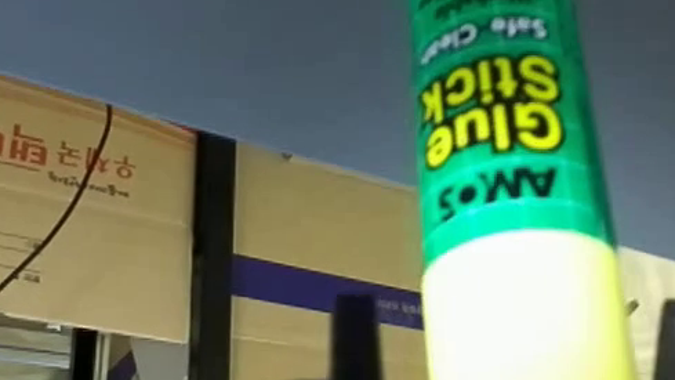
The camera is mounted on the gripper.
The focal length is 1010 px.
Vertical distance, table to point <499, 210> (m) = 0.078
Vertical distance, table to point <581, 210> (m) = 0.078
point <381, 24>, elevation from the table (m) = 0.000
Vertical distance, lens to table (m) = 0.156
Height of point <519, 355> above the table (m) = 0.102
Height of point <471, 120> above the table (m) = 0.061
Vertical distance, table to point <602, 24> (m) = 0.000
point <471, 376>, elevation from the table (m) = 0.103
